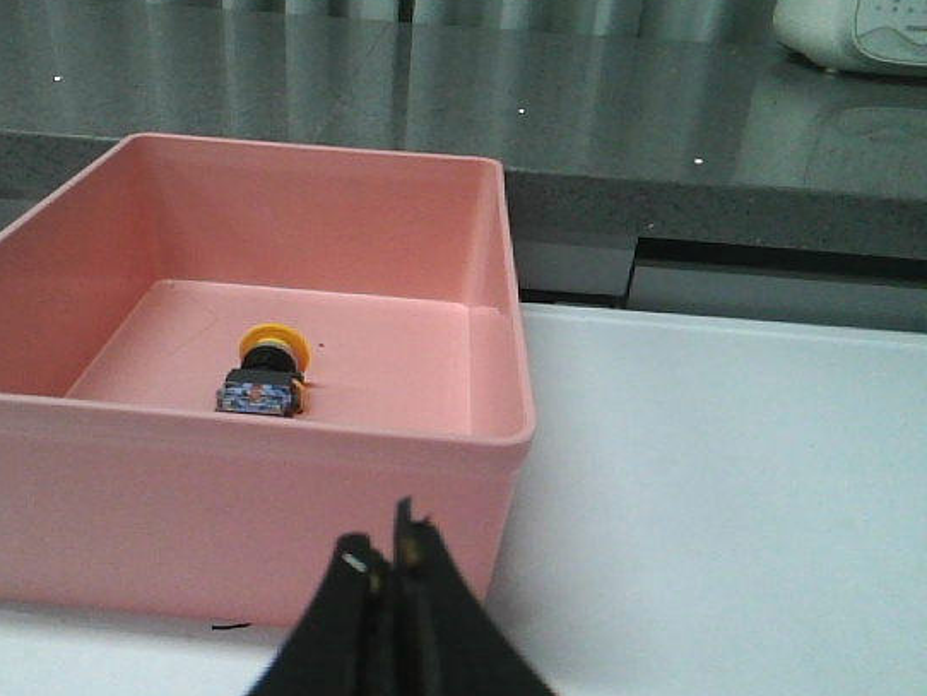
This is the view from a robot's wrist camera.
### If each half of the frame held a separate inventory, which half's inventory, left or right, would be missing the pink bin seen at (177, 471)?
right

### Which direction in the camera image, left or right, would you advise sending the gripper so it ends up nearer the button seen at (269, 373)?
left

